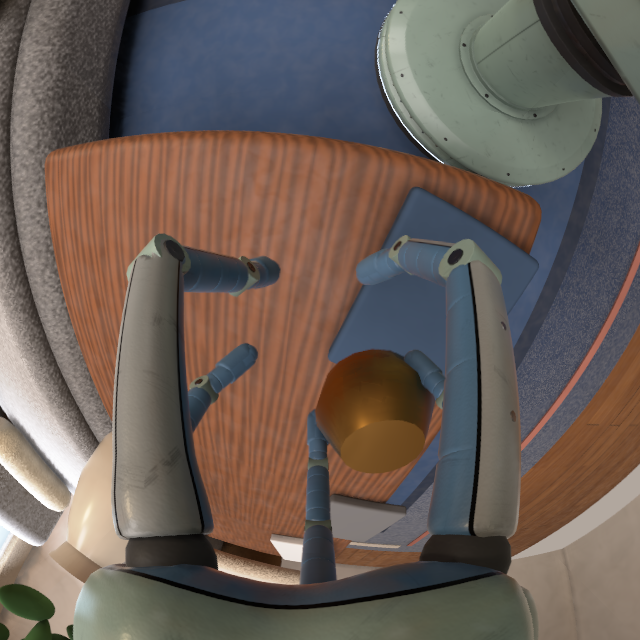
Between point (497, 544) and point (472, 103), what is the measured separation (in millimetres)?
522

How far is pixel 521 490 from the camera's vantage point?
1306 millimetres

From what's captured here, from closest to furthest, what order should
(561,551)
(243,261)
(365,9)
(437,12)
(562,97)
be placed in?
(243,261) → (562,97) → (437,12) → (365,9) → (561,551)

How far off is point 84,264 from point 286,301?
0.369m

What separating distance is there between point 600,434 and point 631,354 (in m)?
0.571

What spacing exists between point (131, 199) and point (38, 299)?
490 millimetres

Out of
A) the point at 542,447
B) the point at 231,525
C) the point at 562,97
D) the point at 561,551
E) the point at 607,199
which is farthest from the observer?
the point at 561,551

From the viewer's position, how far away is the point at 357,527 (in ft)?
2.180

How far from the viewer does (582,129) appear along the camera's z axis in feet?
0.969

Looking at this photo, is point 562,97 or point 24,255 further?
point 24,255

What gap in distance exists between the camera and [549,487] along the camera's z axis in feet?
4.228

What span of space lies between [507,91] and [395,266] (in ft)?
1.353

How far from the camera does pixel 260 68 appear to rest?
52.3 centimetres

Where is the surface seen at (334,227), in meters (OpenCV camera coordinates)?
(0.016, -0.103, 0.318)

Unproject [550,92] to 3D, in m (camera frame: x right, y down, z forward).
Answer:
(0.280, -0.276, 0.204)

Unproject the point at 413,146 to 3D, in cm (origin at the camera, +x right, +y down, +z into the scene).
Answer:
(21.7, -40.3, 58.4)

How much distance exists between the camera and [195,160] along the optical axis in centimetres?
29.4

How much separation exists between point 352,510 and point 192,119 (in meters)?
1.060

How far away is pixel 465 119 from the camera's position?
34.8 cm

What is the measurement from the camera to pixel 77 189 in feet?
1.056

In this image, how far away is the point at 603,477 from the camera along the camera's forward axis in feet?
4.062

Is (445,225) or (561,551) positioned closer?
(445,225)

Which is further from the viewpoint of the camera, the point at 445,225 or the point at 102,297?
the point at 102,297
